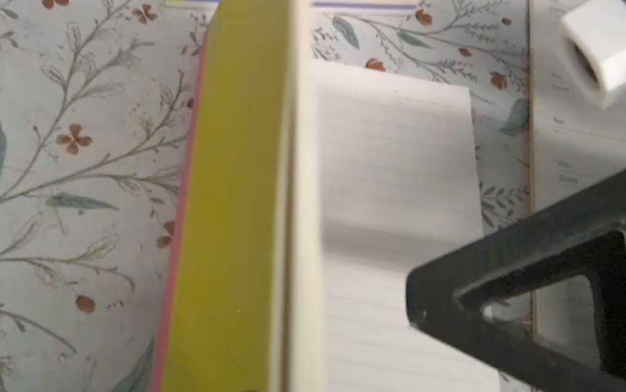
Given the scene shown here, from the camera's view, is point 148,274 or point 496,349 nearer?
point 496,349

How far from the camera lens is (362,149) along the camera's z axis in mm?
278

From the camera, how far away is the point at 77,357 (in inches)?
8.24

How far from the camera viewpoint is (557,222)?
137mm

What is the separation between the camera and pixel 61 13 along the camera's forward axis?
0.839 ft

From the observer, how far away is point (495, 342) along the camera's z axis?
0.148 meters

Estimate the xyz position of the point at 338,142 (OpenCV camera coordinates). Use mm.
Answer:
(12, -27, 275)

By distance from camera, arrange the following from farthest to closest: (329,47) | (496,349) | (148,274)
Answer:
1. (329,47)
2. (148,274)
3. (496,349)

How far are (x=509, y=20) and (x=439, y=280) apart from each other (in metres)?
0.246

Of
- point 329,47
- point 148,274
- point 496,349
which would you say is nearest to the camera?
point 496,349

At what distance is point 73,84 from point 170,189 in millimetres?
68

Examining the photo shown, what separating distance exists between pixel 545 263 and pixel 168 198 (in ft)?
0.505

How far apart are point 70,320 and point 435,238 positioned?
0.544 ft

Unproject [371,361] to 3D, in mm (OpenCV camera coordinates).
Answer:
(23, 63, 242)

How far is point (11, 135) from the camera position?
0.752ft

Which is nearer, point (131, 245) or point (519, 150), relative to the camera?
point (131, 245)

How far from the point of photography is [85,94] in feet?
0.803

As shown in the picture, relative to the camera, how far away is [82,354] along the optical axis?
0.210 meters

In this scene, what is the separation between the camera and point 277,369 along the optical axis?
0.080 metres

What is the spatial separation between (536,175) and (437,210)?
2.47 inches

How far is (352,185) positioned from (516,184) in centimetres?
9.3

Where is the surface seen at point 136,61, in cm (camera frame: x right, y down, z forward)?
(-8.9, -6.3, 25.9)
